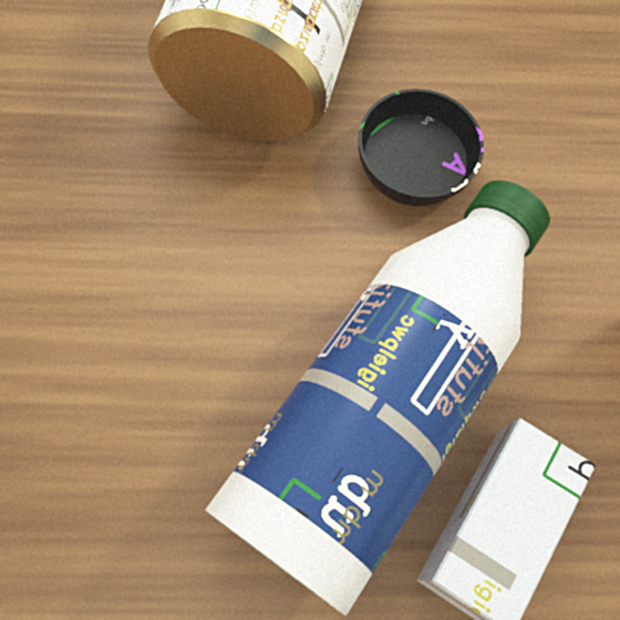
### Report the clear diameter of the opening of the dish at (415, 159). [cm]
5

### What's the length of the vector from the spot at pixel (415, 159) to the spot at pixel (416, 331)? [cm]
11

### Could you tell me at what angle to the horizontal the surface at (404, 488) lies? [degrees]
49

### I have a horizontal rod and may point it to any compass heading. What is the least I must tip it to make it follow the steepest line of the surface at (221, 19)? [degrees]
45

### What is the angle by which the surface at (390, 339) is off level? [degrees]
19

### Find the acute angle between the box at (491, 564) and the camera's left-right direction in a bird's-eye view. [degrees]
57

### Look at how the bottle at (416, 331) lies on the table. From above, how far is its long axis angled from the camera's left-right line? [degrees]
55

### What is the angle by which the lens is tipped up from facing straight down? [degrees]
20

